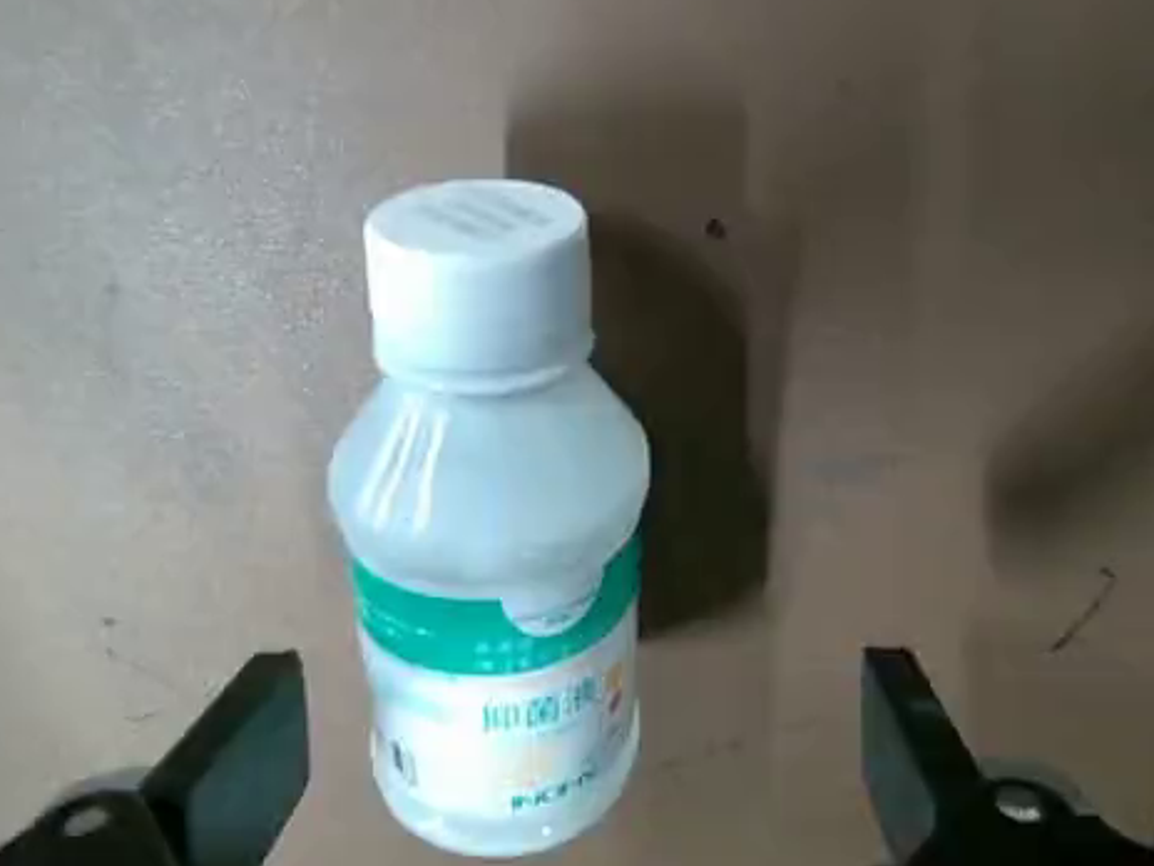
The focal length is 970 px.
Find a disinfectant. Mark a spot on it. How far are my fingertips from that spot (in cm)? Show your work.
Where the fingertips would meet: at (592, 660), depth ≈ 15.6 cm
Disinfectant: at (488, 469), depth ≈ 12.4 cm
Ahead = object depth − fingertip depth = 12.4 − 15.6 = -3.2 cm
Right of the fingertips ≈ -1.2 cm
Down from the fingertips ≈ -3.6 cm
Distance = √(ahead² + right² + down²) = √((-3.2)² + (-1.2)² + (-3.6)²) = 5.0 cm
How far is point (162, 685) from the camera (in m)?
0.208
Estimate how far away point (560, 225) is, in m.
0.124
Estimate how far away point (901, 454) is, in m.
0.160
